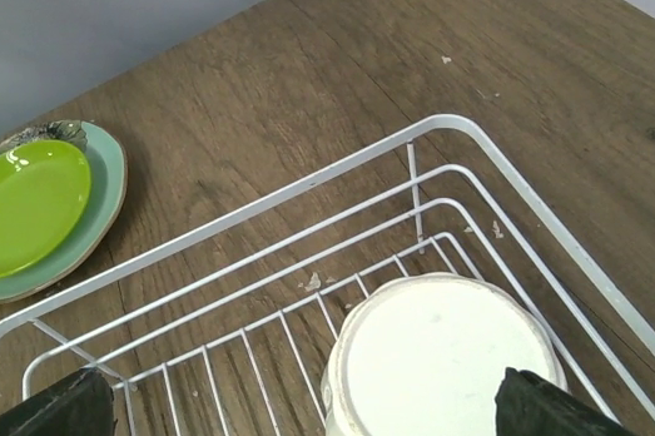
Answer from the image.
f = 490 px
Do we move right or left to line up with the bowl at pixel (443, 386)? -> right
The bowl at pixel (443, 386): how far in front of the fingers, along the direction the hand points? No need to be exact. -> 12 centimeters
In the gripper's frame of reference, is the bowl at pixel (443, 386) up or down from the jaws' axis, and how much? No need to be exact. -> down: 11 centimeters
